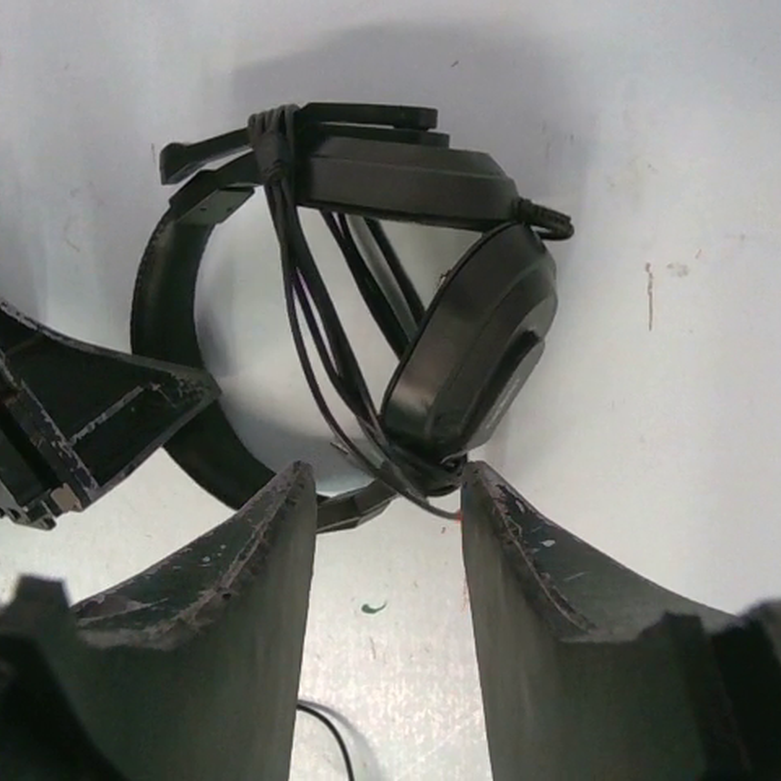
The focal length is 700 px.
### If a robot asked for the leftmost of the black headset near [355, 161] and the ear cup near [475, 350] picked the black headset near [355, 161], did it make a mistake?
No.

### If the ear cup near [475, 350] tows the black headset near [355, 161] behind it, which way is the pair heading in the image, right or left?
Right.

